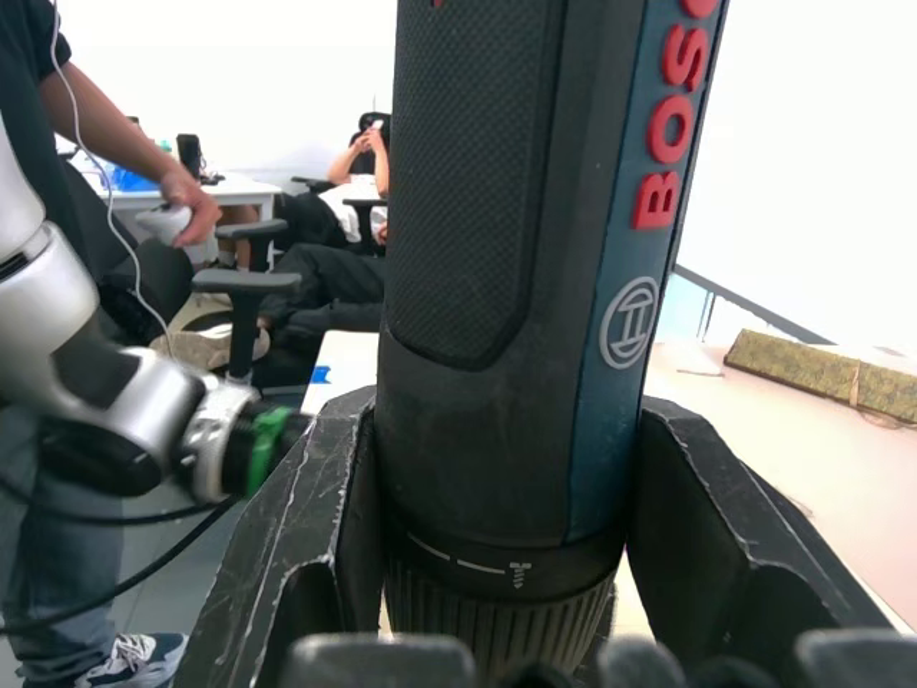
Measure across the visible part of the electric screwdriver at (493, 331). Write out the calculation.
True size ≈ 3.2 cm
Endpoints: (385, 325), (651, 340)
Apparent size = √((651 - 385)² + (340 - 325)²) = 266 px
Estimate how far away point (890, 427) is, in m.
0.579
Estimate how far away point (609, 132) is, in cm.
5.6
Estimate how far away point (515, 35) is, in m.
0.054
